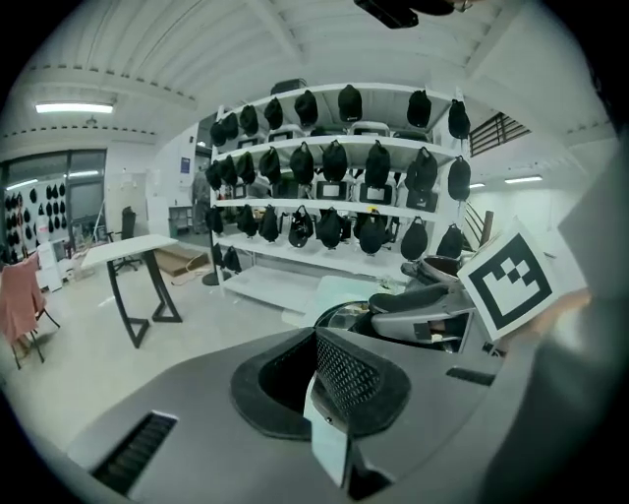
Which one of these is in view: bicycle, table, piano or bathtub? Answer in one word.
Table
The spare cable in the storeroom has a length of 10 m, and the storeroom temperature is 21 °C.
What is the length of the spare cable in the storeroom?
The spare cable is 10 m long.
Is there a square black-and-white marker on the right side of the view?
Yes, there is.
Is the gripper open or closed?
The gripper looks closed, or very nearly so.
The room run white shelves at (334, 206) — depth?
90.9 cm
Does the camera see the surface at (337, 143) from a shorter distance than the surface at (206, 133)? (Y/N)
Y
